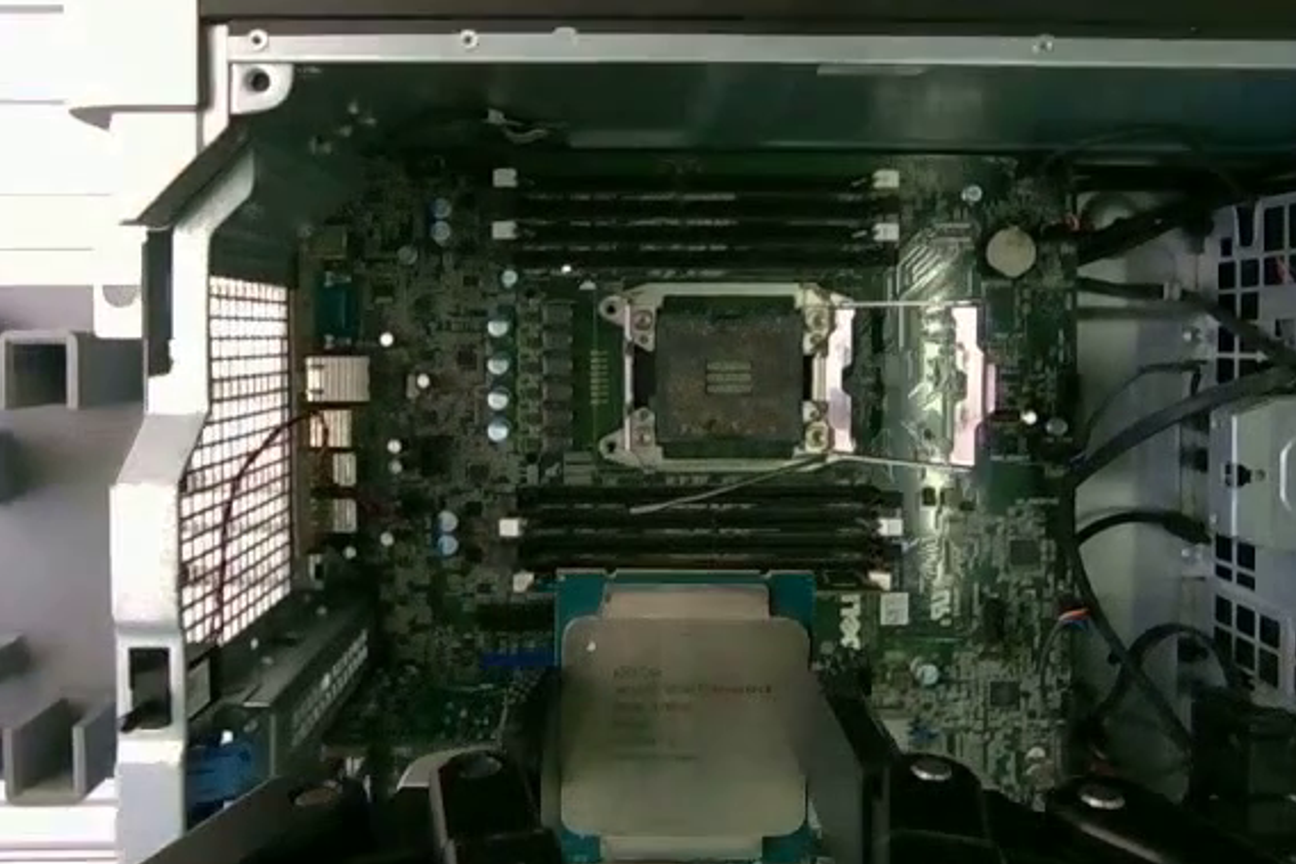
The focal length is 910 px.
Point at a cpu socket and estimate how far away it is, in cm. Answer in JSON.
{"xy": [733, 365], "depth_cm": 36.5}
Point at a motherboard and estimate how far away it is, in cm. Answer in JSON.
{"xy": [713, 418], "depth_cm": 36.5}
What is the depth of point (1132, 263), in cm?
38.7
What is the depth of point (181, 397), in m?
0.228
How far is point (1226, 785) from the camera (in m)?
0.306
